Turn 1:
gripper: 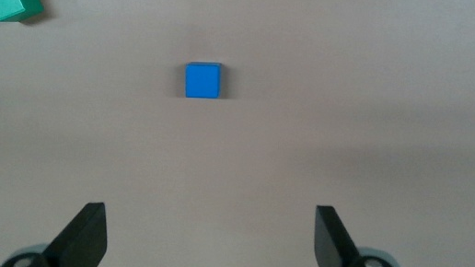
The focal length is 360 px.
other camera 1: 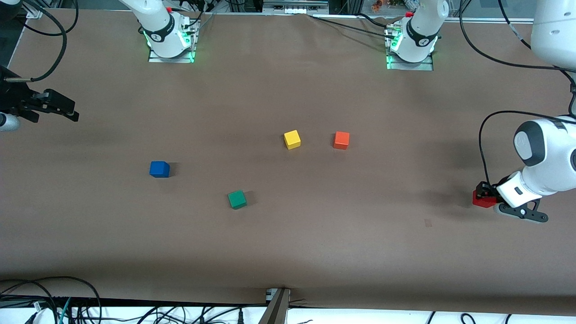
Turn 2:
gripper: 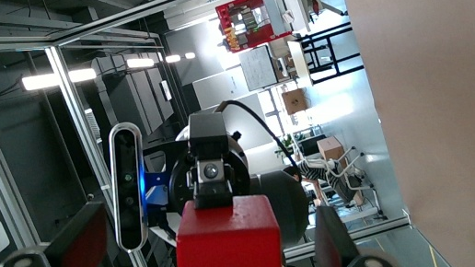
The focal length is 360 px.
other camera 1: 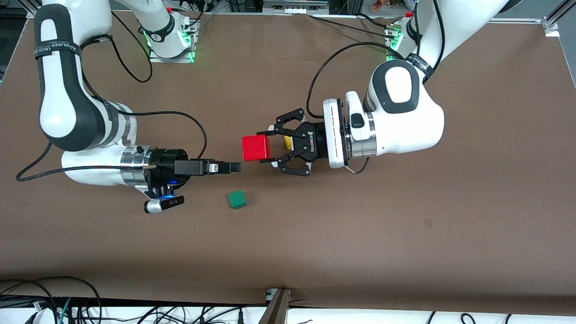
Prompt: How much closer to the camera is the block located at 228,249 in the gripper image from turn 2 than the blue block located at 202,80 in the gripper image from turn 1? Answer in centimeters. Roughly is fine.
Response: 38 centimetres

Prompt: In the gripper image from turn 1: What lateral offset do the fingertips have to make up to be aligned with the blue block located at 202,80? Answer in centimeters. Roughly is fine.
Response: 4 centimetres to the left

